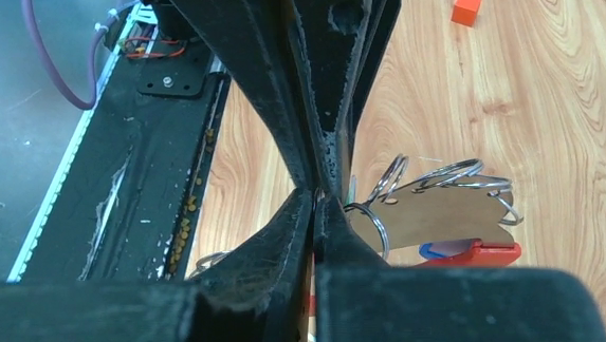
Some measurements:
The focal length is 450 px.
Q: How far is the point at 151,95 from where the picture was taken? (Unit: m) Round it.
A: I'd estimate 0.49 m.
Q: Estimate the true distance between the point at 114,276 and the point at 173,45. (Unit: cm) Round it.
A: Estimated: 26 cm.
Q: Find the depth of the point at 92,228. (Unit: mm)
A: Estimated at 421 mm.
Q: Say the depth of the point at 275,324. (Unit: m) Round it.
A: Depth: 0.06 m.
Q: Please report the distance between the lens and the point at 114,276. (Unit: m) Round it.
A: 0.40 m.
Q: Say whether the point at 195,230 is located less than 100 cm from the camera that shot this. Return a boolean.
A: true
